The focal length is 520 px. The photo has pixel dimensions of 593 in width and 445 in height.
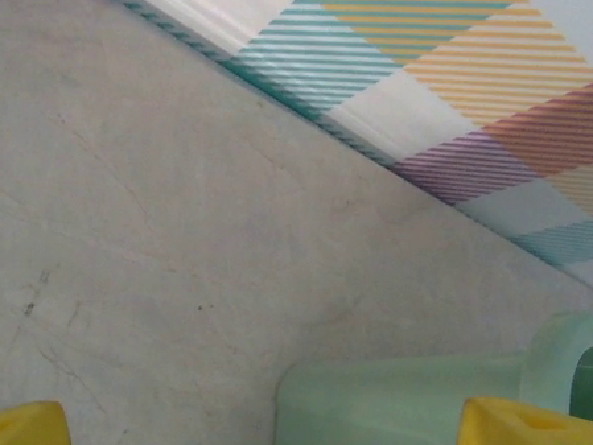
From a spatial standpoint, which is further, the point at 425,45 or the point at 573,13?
the point at 425,45

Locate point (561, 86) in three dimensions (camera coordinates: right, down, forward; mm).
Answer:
(172, -89, 350)

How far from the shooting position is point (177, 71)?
34.0 cm

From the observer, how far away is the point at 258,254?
351 mm

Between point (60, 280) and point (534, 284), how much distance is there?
476 mm

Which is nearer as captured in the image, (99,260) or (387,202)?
(99,260)

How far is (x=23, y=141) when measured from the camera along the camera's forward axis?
0.270m

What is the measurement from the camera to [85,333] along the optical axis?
0.271m

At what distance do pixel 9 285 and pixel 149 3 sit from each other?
205 millimetres

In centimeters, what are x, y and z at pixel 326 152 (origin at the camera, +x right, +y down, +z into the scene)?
(2.3, -5.5, 41.0)

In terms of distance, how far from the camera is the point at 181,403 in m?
0.297

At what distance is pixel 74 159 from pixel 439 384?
0.735 feet

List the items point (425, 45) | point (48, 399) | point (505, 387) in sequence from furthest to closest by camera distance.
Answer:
point (425, 45) > point (48, 399) > point (505, 387)

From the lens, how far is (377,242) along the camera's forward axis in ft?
1.392

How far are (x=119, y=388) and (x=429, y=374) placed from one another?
6.43 inches

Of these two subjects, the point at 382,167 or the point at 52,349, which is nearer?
the point at 52,349

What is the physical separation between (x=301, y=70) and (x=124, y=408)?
0.255 meters

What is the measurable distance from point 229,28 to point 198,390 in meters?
0.237

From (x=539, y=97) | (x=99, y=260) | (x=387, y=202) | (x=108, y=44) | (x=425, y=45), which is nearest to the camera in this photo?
(x=99, y=260)

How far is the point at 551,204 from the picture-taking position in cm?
48.6

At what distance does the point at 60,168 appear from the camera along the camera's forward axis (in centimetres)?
28.0

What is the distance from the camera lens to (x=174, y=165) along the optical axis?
0.325 metres

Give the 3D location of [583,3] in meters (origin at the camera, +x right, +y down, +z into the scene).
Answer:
(0.155, -0.119, 0.292)
